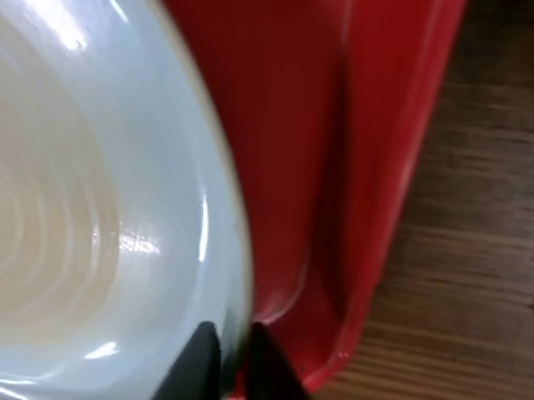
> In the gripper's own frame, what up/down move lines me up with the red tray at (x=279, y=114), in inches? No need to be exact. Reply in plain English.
Move the gripper 2 inches up.
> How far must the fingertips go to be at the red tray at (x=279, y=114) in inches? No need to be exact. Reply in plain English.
That's about 2 inches.
